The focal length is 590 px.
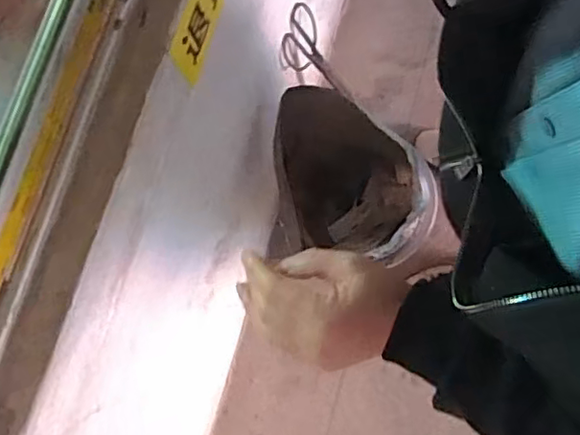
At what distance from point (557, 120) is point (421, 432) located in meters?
1.117

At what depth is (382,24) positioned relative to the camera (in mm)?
1476

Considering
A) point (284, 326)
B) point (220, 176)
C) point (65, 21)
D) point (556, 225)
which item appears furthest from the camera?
point (220, 176)

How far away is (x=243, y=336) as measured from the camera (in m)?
1.356

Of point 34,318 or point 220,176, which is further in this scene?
point 220,176

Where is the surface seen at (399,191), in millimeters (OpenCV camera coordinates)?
(222, -54, 1179)

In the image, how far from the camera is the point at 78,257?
557mm

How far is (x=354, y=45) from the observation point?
4.769ft

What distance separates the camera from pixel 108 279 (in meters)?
0.599

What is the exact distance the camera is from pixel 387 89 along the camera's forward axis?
4.679ft

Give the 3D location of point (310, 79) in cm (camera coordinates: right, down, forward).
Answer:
(4.3, -29.3, 122.8)

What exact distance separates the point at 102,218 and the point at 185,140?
159mm

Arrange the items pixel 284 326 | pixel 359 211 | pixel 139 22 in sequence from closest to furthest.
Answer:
pixel 284 326 → pixel 139 22 → pixel 359 211

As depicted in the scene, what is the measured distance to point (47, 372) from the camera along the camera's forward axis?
0.547 meters

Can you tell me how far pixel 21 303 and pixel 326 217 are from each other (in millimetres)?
770

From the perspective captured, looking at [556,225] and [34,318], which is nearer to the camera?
[556,225]

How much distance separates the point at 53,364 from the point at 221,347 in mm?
810

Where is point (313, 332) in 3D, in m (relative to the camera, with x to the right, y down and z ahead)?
(0.016, 0.078, 0.406)

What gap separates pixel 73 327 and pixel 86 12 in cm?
28.6

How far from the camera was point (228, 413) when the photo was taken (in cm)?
134.5

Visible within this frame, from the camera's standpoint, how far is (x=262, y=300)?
1.408 ft

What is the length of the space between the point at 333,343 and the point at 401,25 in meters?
1.244

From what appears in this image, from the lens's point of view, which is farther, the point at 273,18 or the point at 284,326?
the point at 273,18
